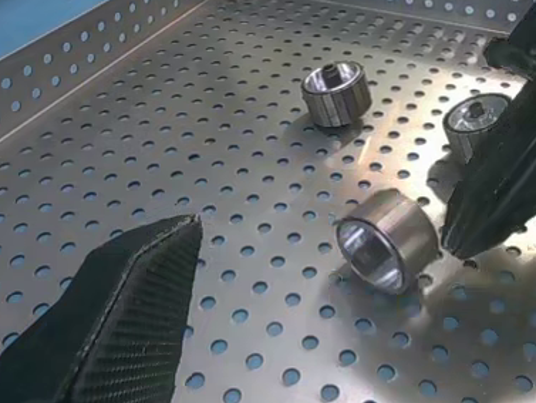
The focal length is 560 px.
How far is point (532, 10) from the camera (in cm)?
19.6
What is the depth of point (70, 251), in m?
0.24
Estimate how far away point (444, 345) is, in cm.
20.2
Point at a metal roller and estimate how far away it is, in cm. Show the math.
Position in the image: (336, 89)
Opposite edges: (308, 104), (367, 84)
Size in the image = √((367 − 308)² + (104 − 84)²) = 62 px
Real size ≈ 3.3 cm
Distance = focal length × real size ÷ size in the image = 560 × 3.3 ÷ 62 = 29.8 cm
